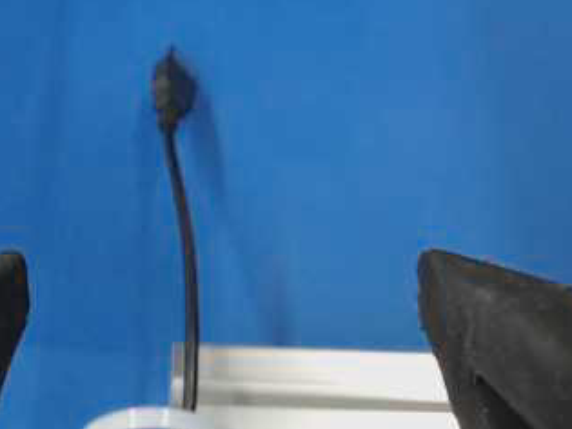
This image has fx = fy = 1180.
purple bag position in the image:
Not in view
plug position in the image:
x=173, y=91
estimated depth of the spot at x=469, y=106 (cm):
42
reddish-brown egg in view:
False
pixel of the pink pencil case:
Not in the image
